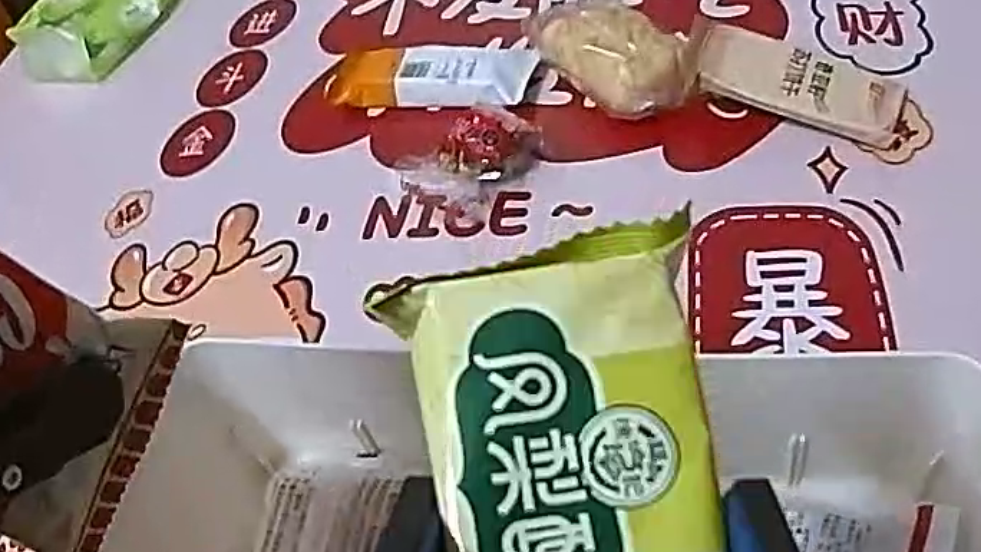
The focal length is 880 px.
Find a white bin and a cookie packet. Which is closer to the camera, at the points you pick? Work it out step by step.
White bin: at (872, 427), depth ≈ 30.4 cm
Cookie packet: at (554, 363), depth ≈ 10.9 cm
Comparison: 10.9 < 30.4
Closer: cookie packet
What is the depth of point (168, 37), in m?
0.63
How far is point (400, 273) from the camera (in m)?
0.44
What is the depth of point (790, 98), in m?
0.45
